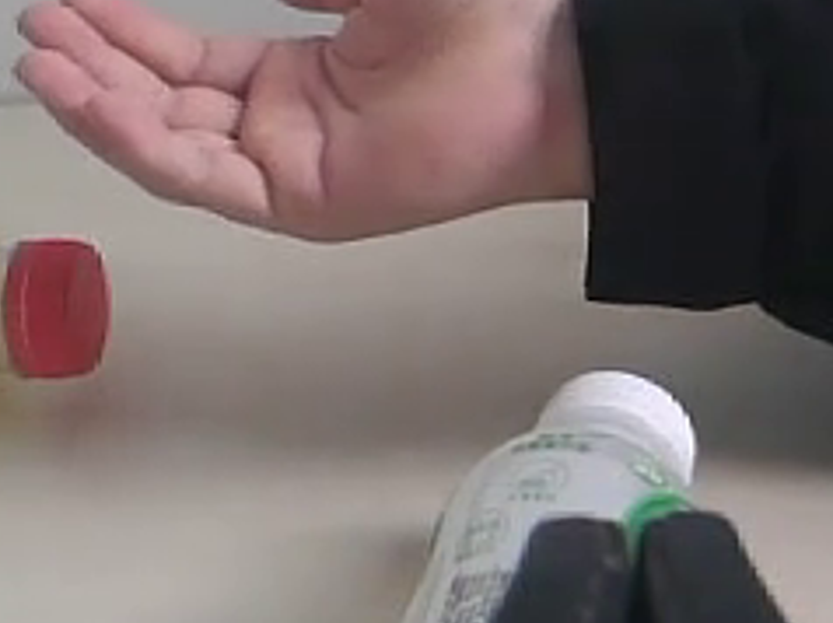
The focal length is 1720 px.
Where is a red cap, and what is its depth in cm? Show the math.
Location: (61, 285)
Endpoints: (57, 243), (57, 379)
Apparent size = 379 - 243 = 136 px
True size ~ 3.9 cm
Depth = focal length * true size / apparent size = 1720 * 3.9 / 136 = 49.3 cm
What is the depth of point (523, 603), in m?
0.101
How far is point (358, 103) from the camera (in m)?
0.416
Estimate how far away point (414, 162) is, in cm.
40.6
